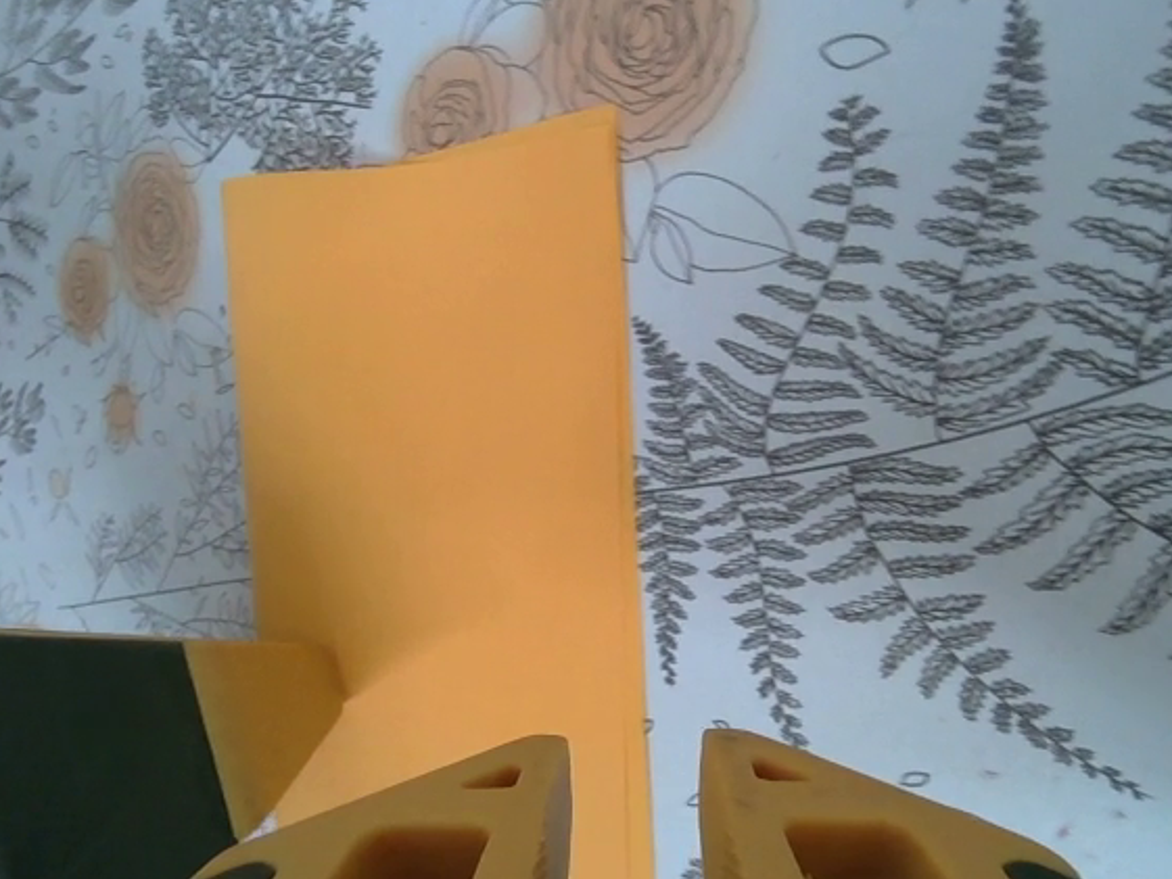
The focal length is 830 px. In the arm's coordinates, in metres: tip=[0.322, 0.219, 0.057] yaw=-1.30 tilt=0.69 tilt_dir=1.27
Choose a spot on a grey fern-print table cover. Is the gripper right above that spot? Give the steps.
Grey fern-print table cover: pixel (959, 232)
Going straight down, the gripper lands at: (790, 669)
Gap right in the picture: about 0.023 m
Gap up in the picture: about 0.064 m
Picture right, in the arm's axes = (cos(yaw), sin(yaw)) = (cos(-1.30), sin(-1.30)) = (0.267, -0.964)
Picture up, in the arm's axes = (-sin(yaw), cos(yaw)) = (0.964, 0.267)
Move = gap right * picture right + gap up * picture up = 0.023 * (0.267, -0.964) + 0.064 * (0.964, 0.267) = (0.068, -0.005) m
New position = tip + move = (0.322, 0.219) + (0.068, -0.005) = (0.390, 0.214) m
Distance to move = sqrt(0.068^2 + (-0.005)^2) = 0.068 m
Lined up (within 0.02 m)? 0.068 >= 0.02, so no
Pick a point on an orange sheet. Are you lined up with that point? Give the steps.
Orange sheet: pixel (431, 337)
Going straight down, the gripper lands at: (790, 669)
Gap right in the picture: about -0.074 m
Gap up in the picture: about 0.055 m
Picture right, in the arm's axes = (cos(yaw), sin(yaw)) = (cos(-1.30), sin(-1.30)) = (0.267, -0.964)
Picture up, in the arm's axes = (-sin(yaw), cos(yaw)) = (0.964, 0.267)
Move = gap right * picture right + gap up * picture up = -0.074 * (0.267, -0.964) + 0.055 * (0.964, 0.267) = (0.033, 0.086) m
New position = tip + move = (0.322, 0.219) + (0.033, 0.086) = (0.355, 0.305) m
Distance to move = sqrt(0.033^2 + 0.086^2) = 0.092 m
Lined up (within 0.02 m)? 0.092 >= 0.02, so no
